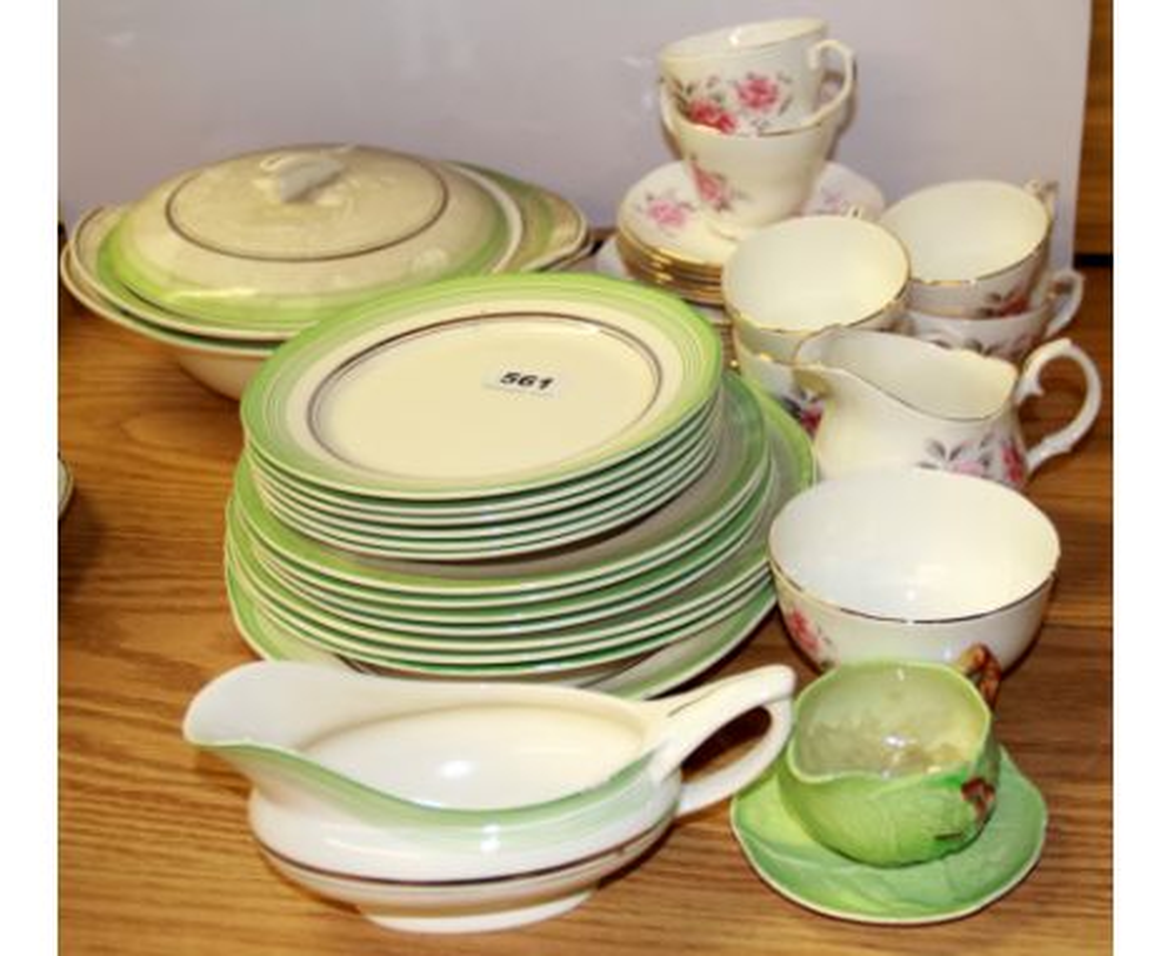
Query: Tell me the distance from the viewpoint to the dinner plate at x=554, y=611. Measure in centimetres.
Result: Around 107.5 cm
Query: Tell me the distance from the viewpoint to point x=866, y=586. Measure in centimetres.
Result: Around 116.1 cm
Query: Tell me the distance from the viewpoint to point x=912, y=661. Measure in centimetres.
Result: Around 106.0 cm
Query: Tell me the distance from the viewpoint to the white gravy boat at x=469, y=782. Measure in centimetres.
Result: Around 105.2 cm
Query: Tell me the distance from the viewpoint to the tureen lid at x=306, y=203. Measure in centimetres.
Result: Around 130.9 cm
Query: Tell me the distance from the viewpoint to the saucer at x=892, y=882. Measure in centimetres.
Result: Around 102.2 cm
